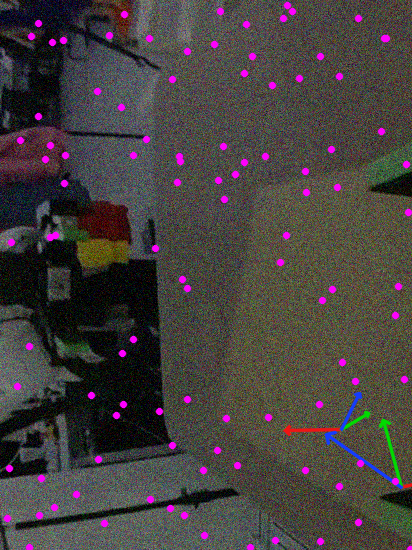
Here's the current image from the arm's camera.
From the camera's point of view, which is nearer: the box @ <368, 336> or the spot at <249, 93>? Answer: The box @ <368, 336>
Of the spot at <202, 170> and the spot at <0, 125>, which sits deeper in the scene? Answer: The spot at <0, 125>
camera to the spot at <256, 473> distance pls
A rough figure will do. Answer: Roughly 61 cm
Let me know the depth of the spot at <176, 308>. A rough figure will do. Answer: Roughly 82 cm
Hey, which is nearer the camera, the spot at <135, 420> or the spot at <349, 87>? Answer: The spot at <349, 87>
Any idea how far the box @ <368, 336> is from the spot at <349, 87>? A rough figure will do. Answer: Roughly 24 cm
